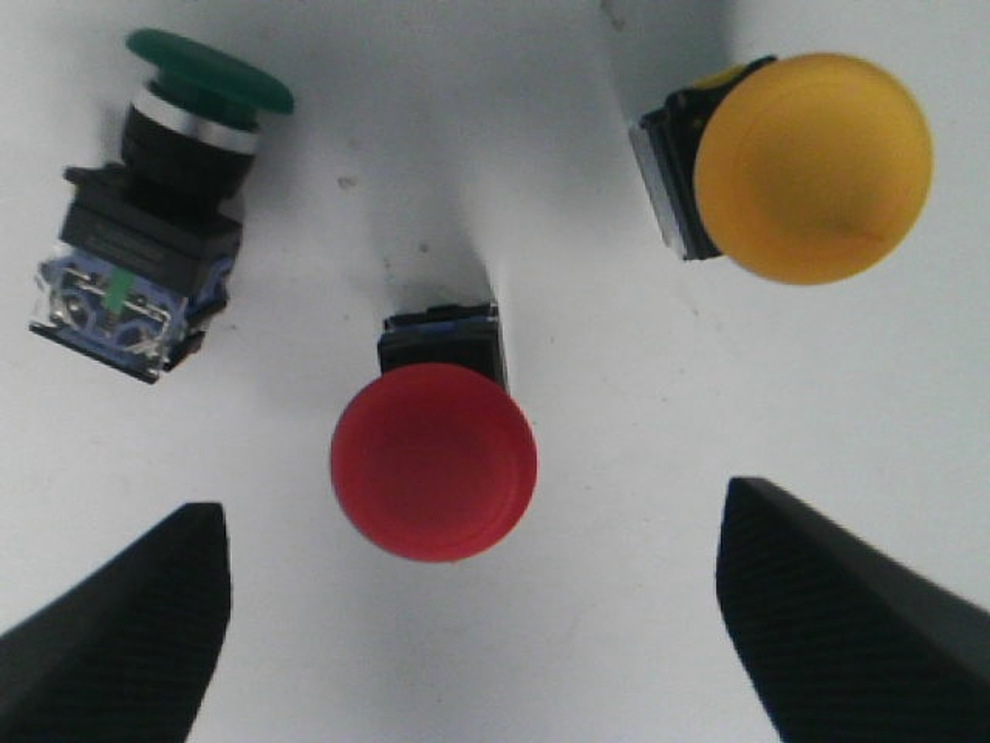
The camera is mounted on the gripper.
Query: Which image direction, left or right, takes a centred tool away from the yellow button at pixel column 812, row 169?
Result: left
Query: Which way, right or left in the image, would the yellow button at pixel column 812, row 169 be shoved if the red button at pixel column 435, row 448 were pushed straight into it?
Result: right
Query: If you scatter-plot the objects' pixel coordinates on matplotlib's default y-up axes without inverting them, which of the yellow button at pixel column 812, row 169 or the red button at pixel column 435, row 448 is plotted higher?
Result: the red button
